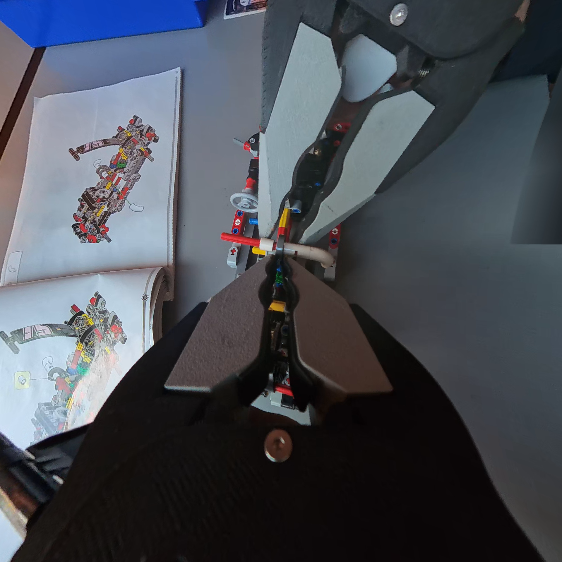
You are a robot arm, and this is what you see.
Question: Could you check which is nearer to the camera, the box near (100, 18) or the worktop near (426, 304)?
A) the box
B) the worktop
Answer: B) the worktop

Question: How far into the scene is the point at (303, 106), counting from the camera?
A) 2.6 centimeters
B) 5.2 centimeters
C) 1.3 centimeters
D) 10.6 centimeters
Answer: D) 10.6 centimeters

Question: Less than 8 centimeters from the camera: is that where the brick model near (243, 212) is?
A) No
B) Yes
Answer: A) No

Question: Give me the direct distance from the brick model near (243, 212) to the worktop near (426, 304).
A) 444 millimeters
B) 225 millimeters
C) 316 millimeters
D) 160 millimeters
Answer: D) 160 millimeters

